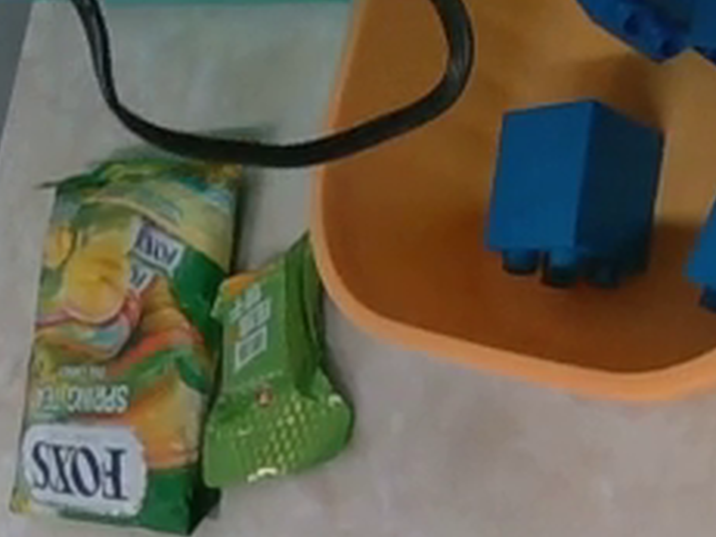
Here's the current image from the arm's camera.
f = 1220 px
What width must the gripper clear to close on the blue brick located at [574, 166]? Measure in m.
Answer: 0.043m.
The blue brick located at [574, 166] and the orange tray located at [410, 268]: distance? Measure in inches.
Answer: 2.2in.
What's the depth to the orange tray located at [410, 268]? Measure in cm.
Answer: 33.7cm.
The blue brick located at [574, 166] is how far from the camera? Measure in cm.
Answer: 31.0cm.
